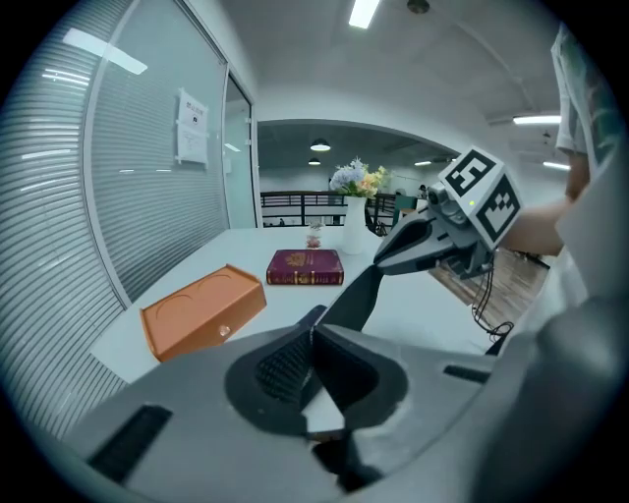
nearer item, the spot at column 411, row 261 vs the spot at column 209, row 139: the spot at column 411, row 261
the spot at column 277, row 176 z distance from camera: 464.0cm
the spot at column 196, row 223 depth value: 84.9cm
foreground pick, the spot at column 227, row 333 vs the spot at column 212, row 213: the spot at column 227, row 333
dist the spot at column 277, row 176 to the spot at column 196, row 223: 448.2cm
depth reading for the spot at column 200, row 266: 50.2cm
